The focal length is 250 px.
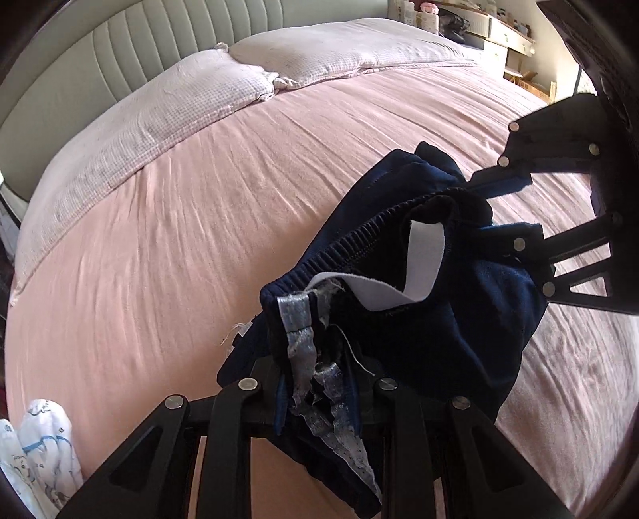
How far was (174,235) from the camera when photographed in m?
0.200

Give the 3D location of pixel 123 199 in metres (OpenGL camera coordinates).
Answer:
(-0.275, 0.105, -0.259)

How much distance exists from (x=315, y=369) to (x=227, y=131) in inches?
12.69

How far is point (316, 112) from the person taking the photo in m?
0.272

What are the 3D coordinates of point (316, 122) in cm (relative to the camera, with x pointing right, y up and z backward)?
(0.1, 18.0, -25.6)

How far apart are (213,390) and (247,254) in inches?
3.89

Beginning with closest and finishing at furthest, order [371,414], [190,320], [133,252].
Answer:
[371,414] < [190,320] < [133,252]

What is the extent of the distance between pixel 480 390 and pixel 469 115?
1.197 feet

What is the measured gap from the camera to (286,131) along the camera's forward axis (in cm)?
25.2

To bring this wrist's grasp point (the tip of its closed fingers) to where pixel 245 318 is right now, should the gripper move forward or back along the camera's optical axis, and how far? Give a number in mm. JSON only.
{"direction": "forward", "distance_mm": 21}

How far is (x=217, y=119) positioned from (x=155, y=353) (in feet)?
1.120

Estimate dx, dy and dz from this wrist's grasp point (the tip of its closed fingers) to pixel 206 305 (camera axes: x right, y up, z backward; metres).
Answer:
(-0.077, 0.011, -0.029)

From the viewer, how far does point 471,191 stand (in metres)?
0.116

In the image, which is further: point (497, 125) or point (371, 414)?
point (497, 125)

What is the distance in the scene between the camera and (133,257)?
19.7 centimetres

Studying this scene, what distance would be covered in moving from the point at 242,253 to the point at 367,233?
10.3 centimetres

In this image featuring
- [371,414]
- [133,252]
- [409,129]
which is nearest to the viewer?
[371,414]

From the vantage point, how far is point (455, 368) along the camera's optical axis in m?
0.097

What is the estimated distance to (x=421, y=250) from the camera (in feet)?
0.321

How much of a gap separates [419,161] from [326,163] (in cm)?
9.0

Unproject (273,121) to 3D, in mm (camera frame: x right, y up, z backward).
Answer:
(-55, 194, -271)

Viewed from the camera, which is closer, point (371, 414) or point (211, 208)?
point (371, 414)

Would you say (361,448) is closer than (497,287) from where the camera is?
Yes

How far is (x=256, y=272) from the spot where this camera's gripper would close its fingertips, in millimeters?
65

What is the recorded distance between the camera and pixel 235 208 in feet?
0.661

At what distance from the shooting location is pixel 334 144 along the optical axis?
22.5cm

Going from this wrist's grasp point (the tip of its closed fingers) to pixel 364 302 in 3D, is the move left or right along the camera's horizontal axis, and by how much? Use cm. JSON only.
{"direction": "right", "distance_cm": 1.9}
